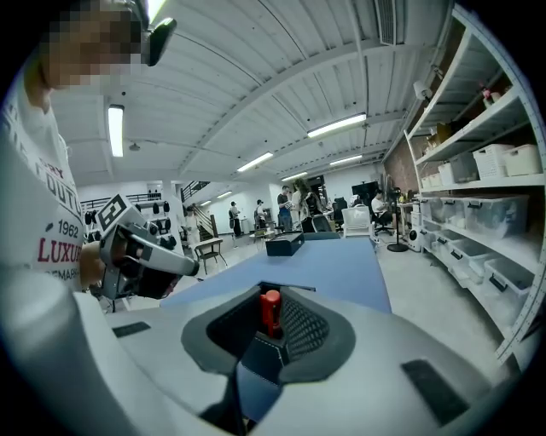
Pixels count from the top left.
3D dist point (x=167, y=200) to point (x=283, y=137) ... 3.46 m
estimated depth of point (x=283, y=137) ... 2.87 m
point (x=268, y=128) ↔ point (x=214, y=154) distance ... 1.51 m
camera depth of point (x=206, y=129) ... 2.00 m
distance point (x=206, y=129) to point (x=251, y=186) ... 2.53 m
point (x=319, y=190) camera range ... 4.65 m
